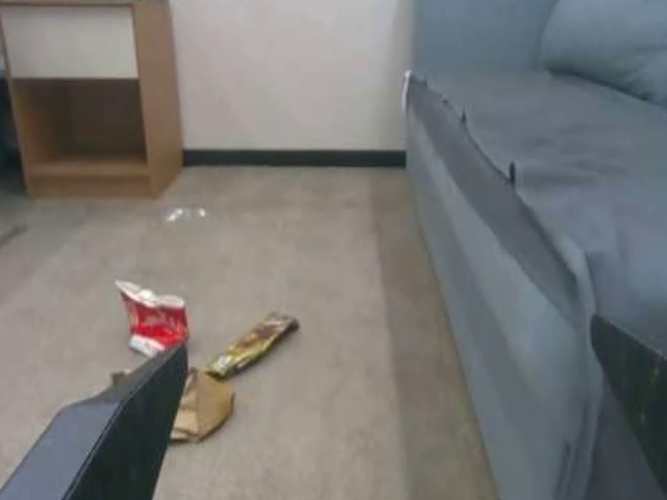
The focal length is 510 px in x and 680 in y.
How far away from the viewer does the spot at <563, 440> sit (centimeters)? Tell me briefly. 40.7 centimeters or so.
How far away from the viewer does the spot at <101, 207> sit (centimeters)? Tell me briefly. 153.7 centimeters or so.
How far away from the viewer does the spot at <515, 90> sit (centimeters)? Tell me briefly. 107.4 centimeters or so.
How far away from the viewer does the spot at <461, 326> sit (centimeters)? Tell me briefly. 77.5 centimeters or so.
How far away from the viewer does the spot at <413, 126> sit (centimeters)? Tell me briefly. 127.2 centimeters or so.
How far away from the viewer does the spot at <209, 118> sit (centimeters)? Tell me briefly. 186.1 centimeters or so.
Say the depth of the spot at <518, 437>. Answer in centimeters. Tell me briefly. 51.9 centimeters from the camera.
